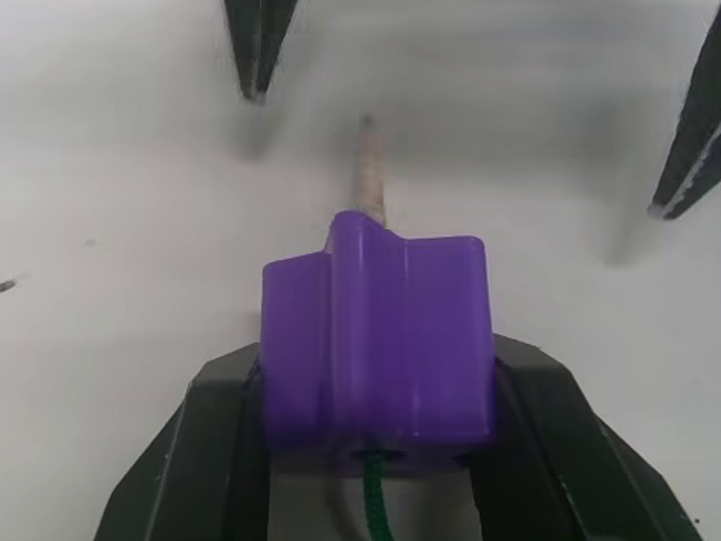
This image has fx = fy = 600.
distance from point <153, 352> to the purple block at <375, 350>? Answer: ~0.048 m
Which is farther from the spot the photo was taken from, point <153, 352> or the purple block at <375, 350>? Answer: point <153, 352>
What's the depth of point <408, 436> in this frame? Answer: ~0.073 m
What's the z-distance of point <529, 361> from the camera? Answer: ~0.079 m
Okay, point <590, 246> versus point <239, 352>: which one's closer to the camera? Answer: point <239, 352>
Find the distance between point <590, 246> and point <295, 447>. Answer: ~0.071 m
